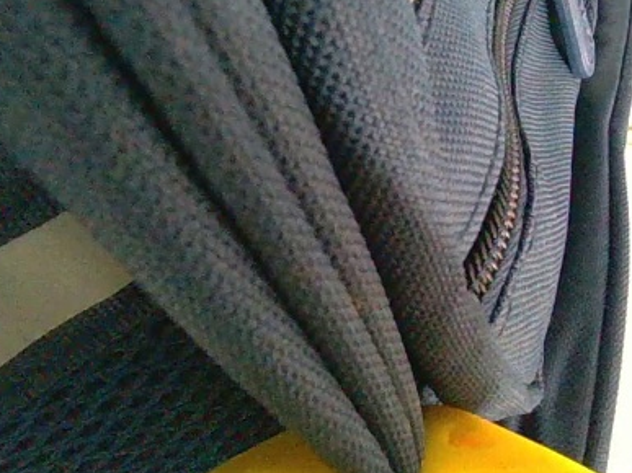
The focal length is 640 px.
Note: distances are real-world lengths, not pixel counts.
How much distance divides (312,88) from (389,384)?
34 millimetres

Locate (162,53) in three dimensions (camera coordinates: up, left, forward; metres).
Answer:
(0.015, 0.013, 0.054)

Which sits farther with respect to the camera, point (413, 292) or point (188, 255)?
point (413, 292)

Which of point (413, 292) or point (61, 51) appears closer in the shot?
point (61, 51)

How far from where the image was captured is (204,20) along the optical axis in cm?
5.5

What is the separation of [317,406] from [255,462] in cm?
1.4

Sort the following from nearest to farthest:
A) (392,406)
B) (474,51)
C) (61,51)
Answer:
1. (61,51)
2. (392,406)
3. (474,51)

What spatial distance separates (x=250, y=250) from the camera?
65mm

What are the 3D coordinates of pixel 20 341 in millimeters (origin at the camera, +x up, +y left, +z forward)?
(-12, 33, 77)

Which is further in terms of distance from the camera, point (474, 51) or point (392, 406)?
point (474, 51)

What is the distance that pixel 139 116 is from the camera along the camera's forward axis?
0.056m

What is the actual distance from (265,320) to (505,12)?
112 millimetres

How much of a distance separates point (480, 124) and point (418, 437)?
0.226 feet

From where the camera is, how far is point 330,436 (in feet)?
0.227

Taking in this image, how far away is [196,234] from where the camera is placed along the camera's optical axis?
0.060 m

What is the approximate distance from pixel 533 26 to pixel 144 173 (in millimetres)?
133

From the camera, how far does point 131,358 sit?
0.252ft

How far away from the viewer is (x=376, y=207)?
7.5 centimetres

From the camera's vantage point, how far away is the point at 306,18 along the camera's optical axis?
0.207 ft

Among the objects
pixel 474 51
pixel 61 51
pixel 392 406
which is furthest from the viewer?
pixel 474 51

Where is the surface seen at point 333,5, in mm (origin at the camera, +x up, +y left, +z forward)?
(23, -2, 64)

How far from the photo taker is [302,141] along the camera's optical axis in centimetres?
6.4
